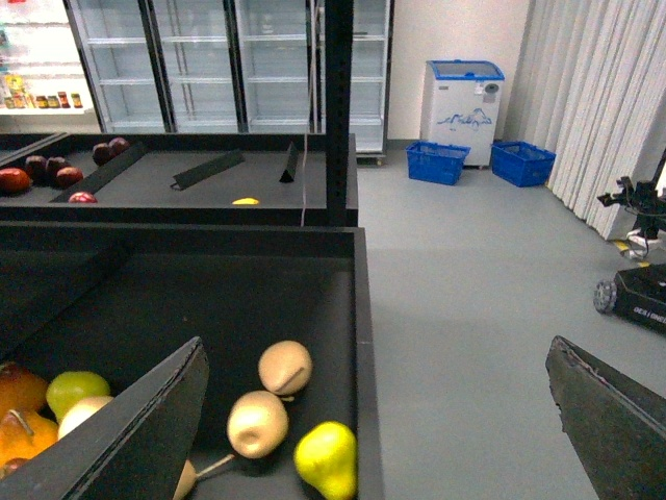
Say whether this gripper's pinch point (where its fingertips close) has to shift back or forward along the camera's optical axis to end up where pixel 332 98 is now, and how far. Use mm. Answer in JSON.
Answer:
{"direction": "forward", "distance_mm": 747}

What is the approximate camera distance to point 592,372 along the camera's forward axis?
0.273ft

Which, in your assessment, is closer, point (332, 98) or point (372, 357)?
point (372, 357)

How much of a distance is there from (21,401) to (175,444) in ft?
2.051

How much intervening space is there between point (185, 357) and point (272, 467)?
490mm

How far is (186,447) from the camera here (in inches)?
3.52

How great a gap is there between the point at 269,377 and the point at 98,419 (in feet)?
1.764

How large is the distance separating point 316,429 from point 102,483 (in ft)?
1.527

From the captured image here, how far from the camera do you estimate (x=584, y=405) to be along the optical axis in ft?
0.279

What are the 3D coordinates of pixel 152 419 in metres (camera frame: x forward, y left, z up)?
(0.077, 0.034, -0.031)

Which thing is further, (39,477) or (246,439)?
(246,439)

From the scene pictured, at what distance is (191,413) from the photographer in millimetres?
91

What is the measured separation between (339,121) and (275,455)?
2.129ft

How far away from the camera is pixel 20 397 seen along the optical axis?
554mm

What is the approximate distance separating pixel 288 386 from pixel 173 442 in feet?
1.708

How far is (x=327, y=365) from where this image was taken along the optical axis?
0.676 m

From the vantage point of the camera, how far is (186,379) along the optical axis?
3.47 inches

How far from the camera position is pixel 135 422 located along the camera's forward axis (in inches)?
2.86

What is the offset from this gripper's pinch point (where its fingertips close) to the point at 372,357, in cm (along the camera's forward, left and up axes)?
(47.7, -4.6, -12.0)

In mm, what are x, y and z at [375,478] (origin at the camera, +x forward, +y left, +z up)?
(418, -42, -226)

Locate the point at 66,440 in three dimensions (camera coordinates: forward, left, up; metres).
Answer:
(0.066, 0.043, -0.030)

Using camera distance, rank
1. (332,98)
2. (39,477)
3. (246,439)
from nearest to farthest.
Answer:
1. (39,477)
2. (246,439)
3. (332,98)

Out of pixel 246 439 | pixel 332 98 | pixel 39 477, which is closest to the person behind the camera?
pixel 39 477

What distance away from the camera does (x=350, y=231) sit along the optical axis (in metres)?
0.903

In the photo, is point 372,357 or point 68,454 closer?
point 68,454

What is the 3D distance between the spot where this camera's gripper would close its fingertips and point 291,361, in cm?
52.4
